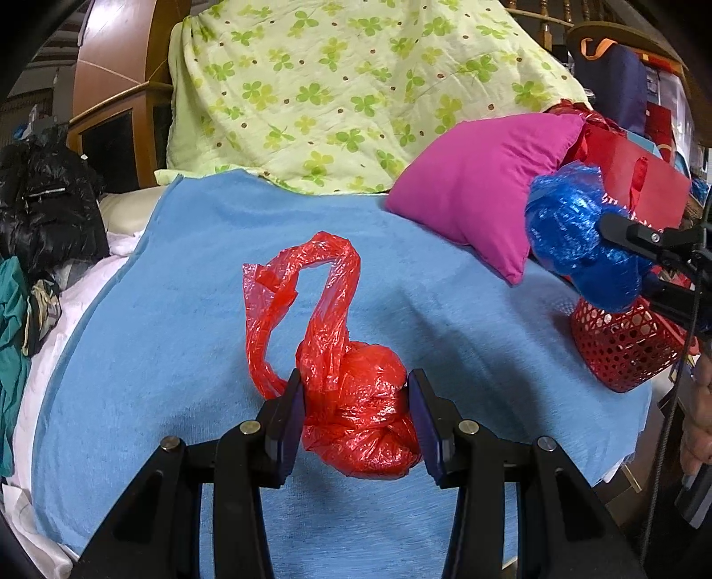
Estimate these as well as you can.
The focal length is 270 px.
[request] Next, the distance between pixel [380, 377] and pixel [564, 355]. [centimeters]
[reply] Approx. 31.0 cm
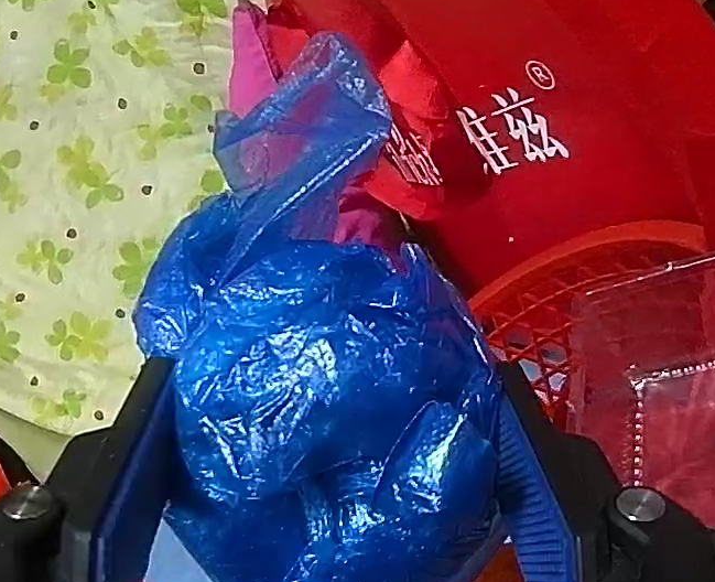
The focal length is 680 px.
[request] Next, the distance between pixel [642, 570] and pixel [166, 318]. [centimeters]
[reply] Approx. 9.7 cm
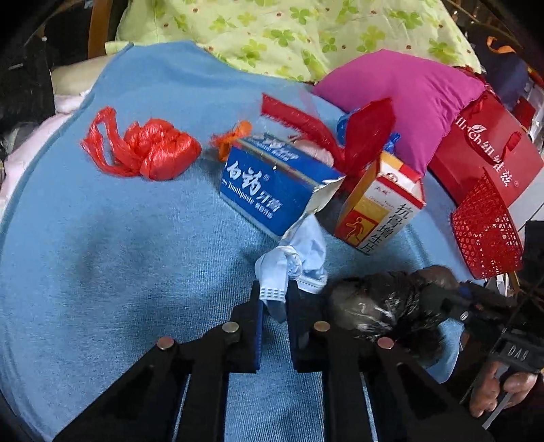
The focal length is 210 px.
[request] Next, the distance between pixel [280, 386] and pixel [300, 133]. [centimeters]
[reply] Approx. 19.0 cm
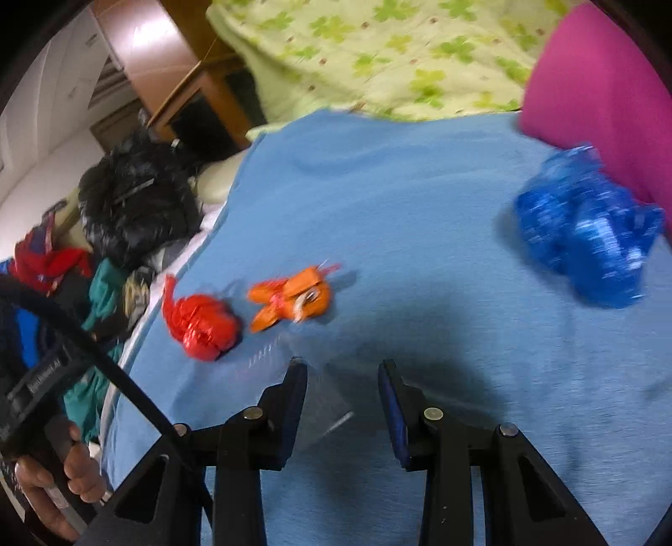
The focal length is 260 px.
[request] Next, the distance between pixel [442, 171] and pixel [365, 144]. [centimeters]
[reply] Approx. 19.1 cm
